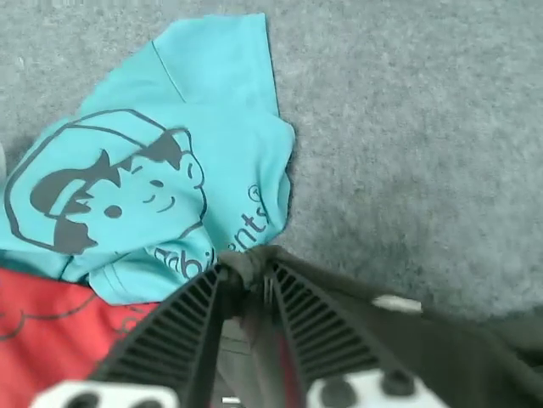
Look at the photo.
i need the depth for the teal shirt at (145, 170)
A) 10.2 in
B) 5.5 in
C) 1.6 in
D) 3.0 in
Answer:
A
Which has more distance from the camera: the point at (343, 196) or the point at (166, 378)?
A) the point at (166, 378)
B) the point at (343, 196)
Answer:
B
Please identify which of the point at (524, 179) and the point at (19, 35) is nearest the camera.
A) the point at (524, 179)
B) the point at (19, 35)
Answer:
A
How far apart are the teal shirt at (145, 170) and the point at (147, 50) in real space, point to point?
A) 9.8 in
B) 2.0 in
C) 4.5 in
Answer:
C
